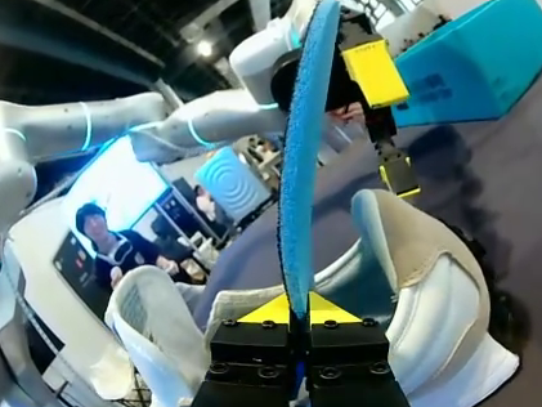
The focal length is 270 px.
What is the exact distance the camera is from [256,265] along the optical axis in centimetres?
53.4

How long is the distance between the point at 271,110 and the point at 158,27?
5.984m

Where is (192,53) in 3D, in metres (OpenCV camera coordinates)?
(-2.095, -3.760, 5.949)

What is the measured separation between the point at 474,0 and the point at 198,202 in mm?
6726

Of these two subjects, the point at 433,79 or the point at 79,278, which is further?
the point at 79,278

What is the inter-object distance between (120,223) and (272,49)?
2.110 m

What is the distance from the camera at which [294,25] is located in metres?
0.316

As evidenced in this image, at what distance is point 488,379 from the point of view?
0.077m

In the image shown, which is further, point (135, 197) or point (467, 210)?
point (135, 197)

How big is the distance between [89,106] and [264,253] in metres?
0.482

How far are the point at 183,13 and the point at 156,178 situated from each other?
4.846 m

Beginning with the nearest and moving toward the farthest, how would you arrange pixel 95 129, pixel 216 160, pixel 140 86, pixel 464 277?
pixel 464 277, pixel 95 129, pixel 216 160, pixel 140 86

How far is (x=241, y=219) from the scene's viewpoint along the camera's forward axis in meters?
3.463

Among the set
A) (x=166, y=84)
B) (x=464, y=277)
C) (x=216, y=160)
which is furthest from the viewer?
(x=166, y=84)

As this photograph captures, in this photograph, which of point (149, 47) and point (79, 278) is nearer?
point (79, 278)

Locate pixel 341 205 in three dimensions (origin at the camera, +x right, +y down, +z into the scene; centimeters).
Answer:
(12.4, 0.4, 46.6)

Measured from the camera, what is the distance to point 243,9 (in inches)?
216.23

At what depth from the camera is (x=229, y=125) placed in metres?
0.467

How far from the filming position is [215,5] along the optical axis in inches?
193.34

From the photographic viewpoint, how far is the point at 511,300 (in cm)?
11.0

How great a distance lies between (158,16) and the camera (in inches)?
166.65

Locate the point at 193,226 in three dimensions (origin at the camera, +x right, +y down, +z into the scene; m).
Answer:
(-1.378, 0.402, 4.686)

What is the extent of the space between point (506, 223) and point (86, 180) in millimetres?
2524
